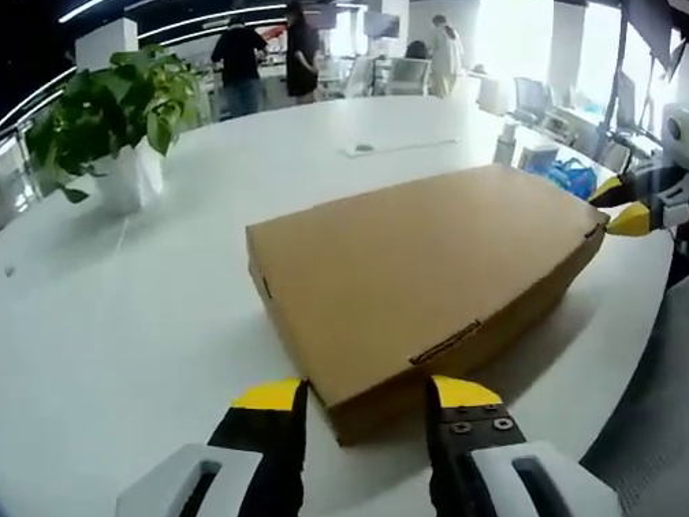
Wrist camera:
1. What's the range from the camera to pixel x=269, y=427?
7.7 centimeters
2. Depth reading at pixel x=140, y=363?
21.4 centimeters
3. Are the camera and pixel x=294, y=71 separated by more than 400 centimeters? Answer yes or no.
no
4. Given pixel x=215, y=111 and pixel x=342, y=402, return the one farther from the camera.
pixel x=215, y=111
5. When you look at this picture and think about how far things are from the camera, which would you say is nearer, pixel x=317, y=491 or pixel x=332, y=22?
pixel x=317, y=491
